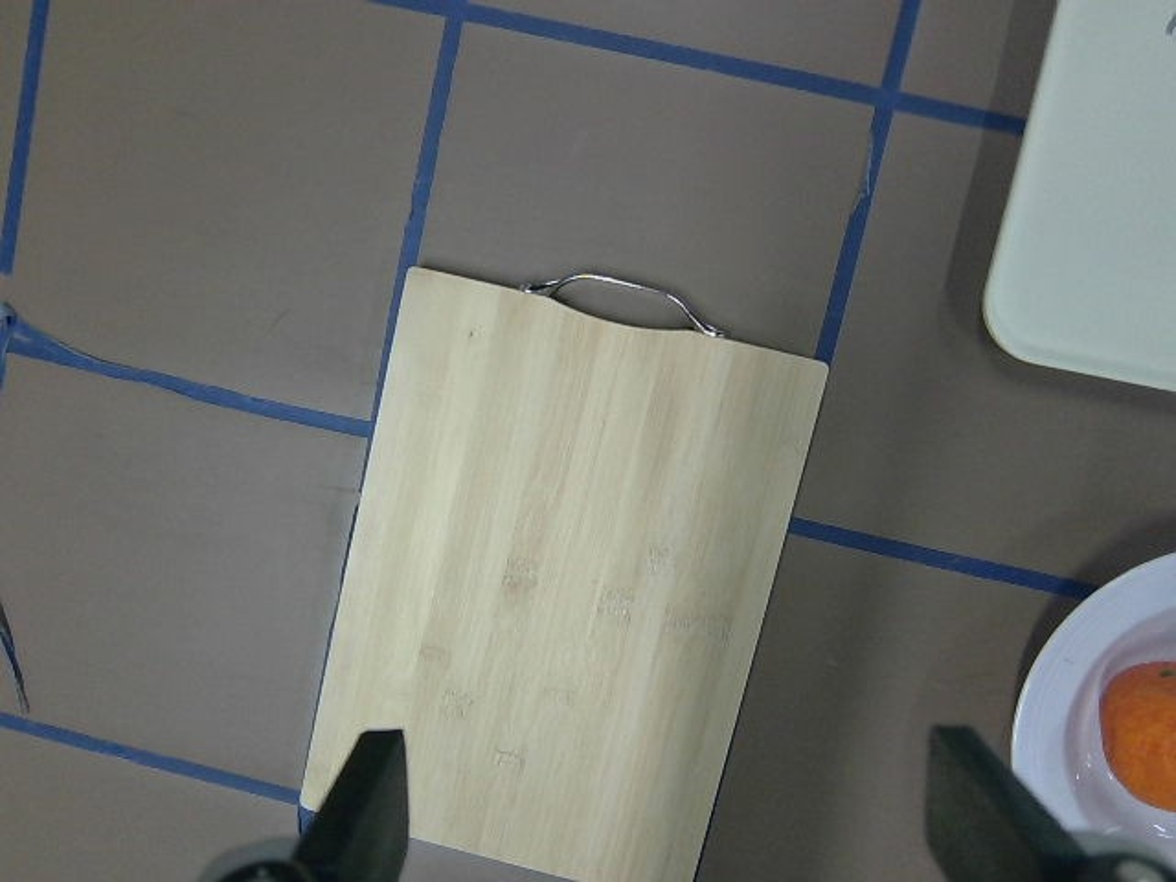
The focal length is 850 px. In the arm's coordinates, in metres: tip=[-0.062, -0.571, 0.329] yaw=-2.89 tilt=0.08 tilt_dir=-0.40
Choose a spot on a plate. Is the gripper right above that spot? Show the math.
Plate: pixel (1121, 629)
Where the gripper would land: (655, 506)
Gap right in the picture: about 0.248 m
Gap up in the picture: about -0.068 m
Picture right, in the arm's axes = (cos(yaw), sin(yaw)) = (cos(-2.89), sin(-2.89)) = (-0.969, -0.249)
Picture up, in the arm's axes = (-sin(yaw), cos(yaw)) = (0.249, -0.969)
Move = gap right * picture right + gap up * picture up = 0.248 * (-0.969, -0.249) + (-0.068) * (0.249, -0.969) = (-0.257, 0.004) m
Target = tip + move = (-0.062, -0.571) + (-0.257, 0.004) = (-0.319, -0.567) m
Distance to move = sqrt((-0.257)^2 + 0.004^2) = 0.257 m
Lined up (within 0.02 m)? 0.257 >= 0.02, so no
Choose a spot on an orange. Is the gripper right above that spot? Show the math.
Orange: pixel (1136, 708)
Where the gripper would land: (655, 506)
Gap right in the picture: about 0.249 m
Gap up in the picture: about -0.106 m
Picture right, in the arm's axes = (cos(yaw), sin(yaw)) = (cos(-2.89), sin(-2.89)) = (-0.969, -0.249)
Picture up, in the arm's axes = (-sin(yaw), cos(yaw)) = (0.249, -0.969)
Move = gap right * picture right + gap up * picture up = 0.249 * (-0.969, -0.249) + (-0.106) * (0.249, -0.969) = (-0.268, 0.041) m
Target = tip + move = (-0.062, -0.571) + (-0.268, 0.041) = (-0.330, -0.530) m
Distance to move = sqrt((-0.268)^2 + 0.041^2) = 0.271 m
Lined up (within 0.02 m)? 0.271 >= 0.02, so no
